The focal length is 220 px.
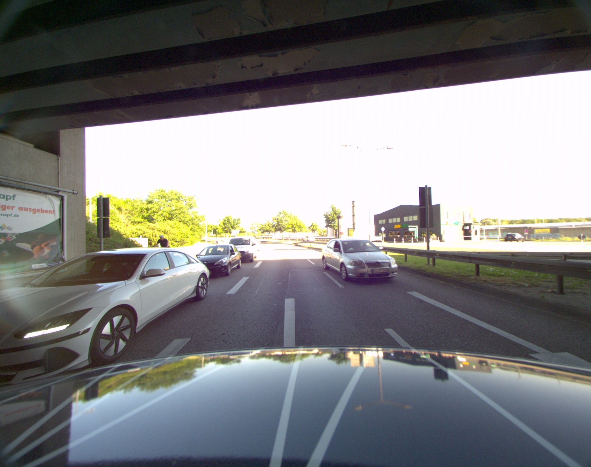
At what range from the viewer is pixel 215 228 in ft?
251

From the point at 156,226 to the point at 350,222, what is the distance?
124 ft

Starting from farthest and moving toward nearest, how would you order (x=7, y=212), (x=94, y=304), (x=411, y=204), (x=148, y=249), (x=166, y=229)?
(x=411, y=204) > (x=166, y=229) > (x=148, y=249) > (x=7, y=212) > (x=94, y=304)

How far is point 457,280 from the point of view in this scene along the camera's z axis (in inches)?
259

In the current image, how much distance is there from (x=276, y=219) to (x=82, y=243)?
50860 mm

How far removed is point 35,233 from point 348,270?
10.1 meters

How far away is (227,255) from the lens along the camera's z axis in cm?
1089

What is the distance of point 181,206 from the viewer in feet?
172

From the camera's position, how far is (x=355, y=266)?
7283mm

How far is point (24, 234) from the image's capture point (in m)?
6.78

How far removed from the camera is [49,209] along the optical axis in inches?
292

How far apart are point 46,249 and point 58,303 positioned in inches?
262

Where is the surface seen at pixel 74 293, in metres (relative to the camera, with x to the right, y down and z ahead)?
(-3.23, 0.87, 3.25)

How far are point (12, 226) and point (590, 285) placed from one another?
13779mm

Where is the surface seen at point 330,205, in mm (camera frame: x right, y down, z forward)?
(9152, -7092, 55804)

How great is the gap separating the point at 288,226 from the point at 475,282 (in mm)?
45423

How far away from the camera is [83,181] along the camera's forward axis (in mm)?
8733

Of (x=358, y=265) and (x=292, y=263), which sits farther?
(x=292, y=263)

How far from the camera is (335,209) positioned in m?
54.5

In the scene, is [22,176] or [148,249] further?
[148,249]

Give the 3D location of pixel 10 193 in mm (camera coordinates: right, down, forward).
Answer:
(-8173, -1145, 6504)

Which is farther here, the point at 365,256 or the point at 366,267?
the point at 365,256

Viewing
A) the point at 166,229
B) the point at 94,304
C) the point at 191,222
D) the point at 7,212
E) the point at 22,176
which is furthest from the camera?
the point at 191,222
